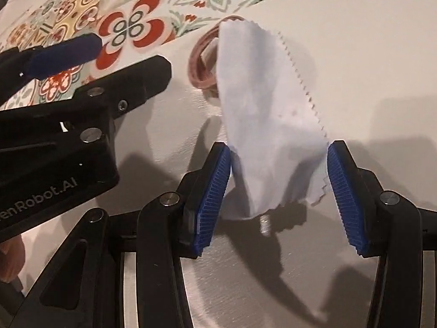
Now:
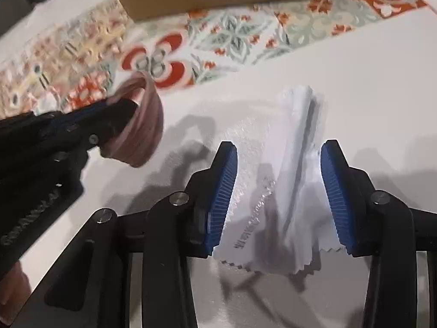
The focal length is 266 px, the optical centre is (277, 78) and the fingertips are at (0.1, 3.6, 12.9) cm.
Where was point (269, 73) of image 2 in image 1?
[252, 19]
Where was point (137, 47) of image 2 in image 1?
[114, 13]
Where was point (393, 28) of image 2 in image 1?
out of view
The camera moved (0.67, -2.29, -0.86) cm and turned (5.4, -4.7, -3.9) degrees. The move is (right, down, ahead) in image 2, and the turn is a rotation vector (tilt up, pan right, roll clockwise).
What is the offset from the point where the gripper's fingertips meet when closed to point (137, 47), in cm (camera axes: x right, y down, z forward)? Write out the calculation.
Same point in image 1: (114, 13)
Lens distortion: too large to triangulate
Depth ≈ 26.6 cm
Right of the camera ≈ -15.7 cm
Down from the camera ≈ -3.4 cm
Offset = (right, down, depth) - fingertips = (-15.7, -3.4, 26.6) - (0.1, 3.6, 12.9) = (-15.8, -7.0, 13.7) cm
Between the fingers? no
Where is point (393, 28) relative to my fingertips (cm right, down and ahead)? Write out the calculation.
Same point in image 1: out of view, so can't triangulate
Depth ≈ 22.2 cm
Right of the camera ≈ 10.5 cm
Down from the camera ≈ -4.6 cm
Offset = (right, down, depth) - fingertips = (10.5, -4.6, 22.2) - (0.1, 3.6, 12.9) = (10.4, -8.2, 9.3) cm
Between the fingers? no
